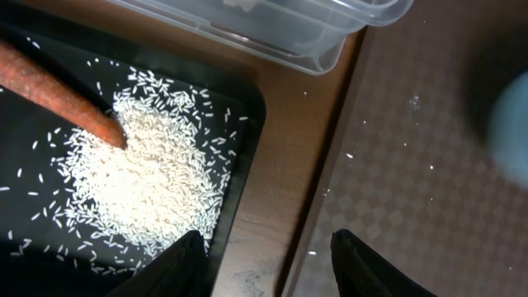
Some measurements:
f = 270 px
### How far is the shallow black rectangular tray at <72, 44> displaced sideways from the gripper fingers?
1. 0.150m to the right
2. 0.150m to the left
2

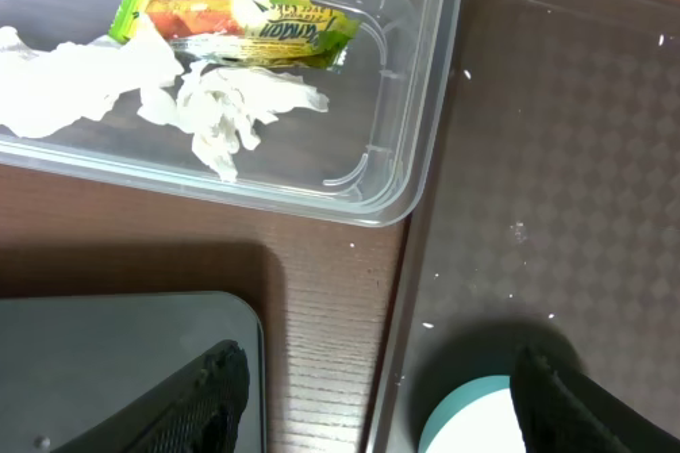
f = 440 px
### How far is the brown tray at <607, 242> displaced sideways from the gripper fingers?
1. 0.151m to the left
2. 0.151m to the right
2

